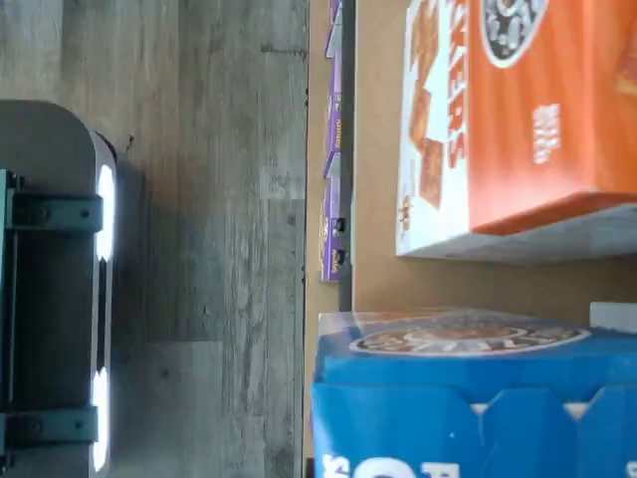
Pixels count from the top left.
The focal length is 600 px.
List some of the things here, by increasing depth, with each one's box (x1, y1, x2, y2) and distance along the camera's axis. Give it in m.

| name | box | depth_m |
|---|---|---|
| orange cracker box | [396, 0, 637, 262] | 0.156 |
| purple box | [319, 177, 342, 282] | 0.778 |
| purple box | [323, 54, 342, 177] | 0.794 |
| purple box | [324, 0, 342, 59] | 0.934 |

